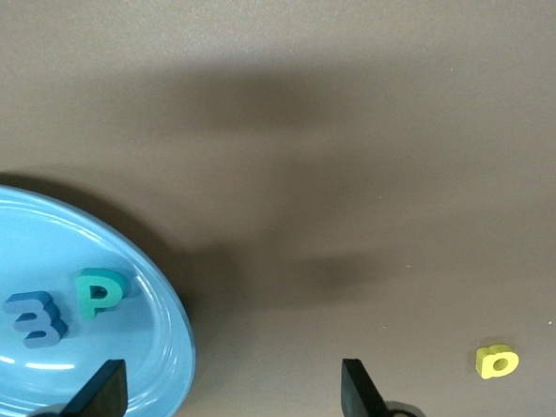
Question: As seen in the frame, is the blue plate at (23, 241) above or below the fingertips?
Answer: above

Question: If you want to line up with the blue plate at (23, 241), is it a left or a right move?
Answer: left

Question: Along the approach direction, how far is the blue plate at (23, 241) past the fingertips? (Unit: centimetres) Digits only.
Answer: 3.5

